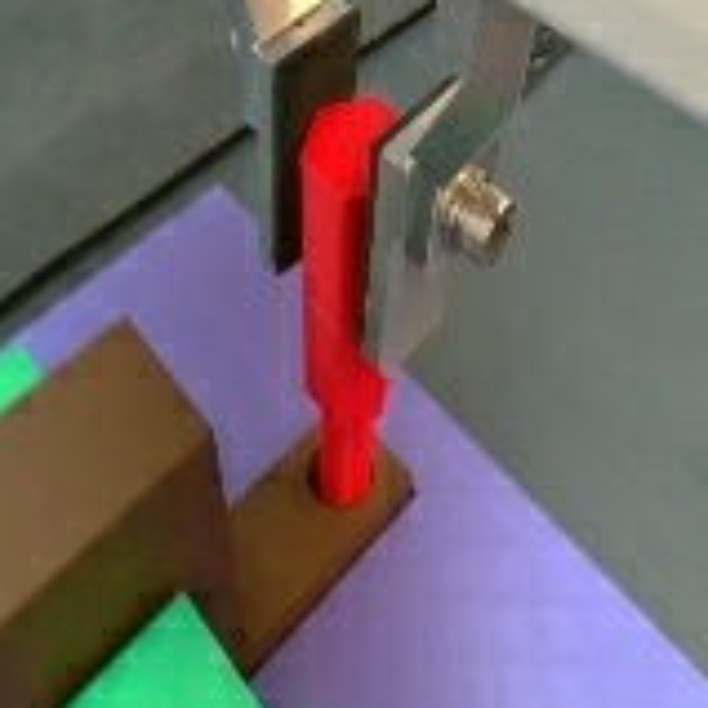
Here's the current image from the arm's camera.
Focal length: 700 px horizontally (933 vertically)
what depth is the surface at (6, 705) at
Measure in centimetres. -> about 11.2 cm
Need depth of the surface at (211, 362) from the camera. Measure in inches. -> about 9.3 in
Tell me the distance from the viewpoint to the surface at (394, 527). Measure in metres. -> about 0.205 m
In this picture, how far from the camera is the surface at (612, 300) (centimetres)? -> about 33.1 cm
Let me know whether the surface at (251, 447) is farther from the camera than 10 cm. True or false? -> true
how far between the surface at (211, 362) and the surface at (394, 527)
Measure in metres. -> about 0.077 m
